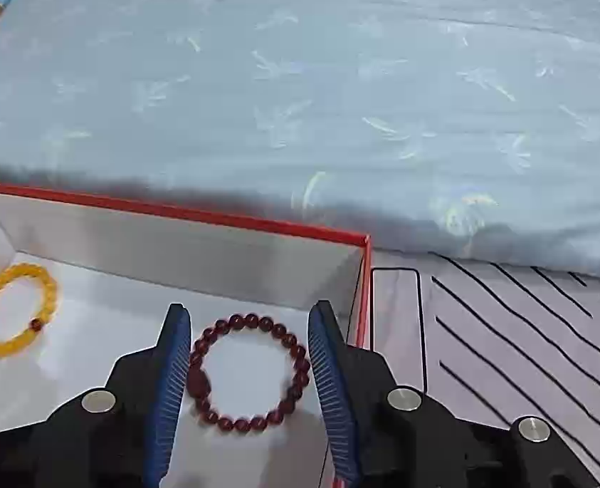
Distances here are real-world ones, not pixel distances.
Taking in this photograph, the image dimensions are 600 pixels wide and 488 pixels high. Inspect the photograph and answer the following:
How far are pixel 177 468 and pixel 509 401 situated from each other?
163mm

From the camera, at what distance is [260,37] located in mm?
362

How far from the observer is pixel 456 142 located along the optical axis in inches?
10.61

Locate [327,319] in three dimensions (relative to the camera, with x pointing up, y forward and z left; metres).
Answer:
(-0.019, 0.113, -0.007)

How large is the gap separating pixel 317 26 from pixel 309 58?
6.8 centimetres

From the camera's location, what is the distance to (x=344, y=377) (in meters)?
0.09

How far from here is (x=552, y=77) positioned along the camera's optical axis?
1.113 feet

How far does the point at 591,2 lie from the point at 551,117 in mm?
449

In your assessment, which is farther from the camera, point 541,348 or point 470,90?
point 470,90

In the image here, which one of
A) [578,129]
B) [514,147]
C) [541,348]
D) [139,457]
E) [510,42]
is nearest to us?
[139,457]

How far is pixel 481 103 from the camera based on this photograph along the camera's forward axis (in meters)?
0.30

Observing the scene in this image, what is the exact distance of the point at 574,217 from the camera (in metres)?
0.23

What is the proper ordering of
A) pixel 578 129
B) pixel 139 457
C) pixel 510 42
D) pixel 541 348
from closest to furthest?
1. pixel 139 457
2. pixel 541 348
3. pixel 578 129
4. pixel 510 42

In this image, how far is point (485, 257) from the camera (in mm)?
243

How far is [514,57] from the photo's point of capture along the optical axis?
35.5 centimetres

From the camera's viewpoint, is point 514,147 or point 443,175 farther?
point 514,147

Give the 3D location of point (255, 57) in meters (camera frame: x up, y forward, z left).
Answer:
(0.153, 0.339, 0.034)

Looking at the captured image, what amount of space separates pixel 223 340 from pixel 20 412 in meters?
0.12

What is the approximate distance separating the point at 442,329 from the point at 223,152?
164 millimetres

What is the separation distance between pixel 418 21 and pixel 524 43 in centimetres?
11.5

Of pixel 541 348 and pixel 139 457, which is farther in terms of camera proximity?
pixel 541 348

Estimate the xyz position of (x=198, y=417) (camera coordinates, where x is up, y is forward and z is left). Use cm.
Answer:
(-8.3, 19.5, 4.6)

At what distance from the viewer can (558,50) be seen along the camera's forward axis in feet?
1.23
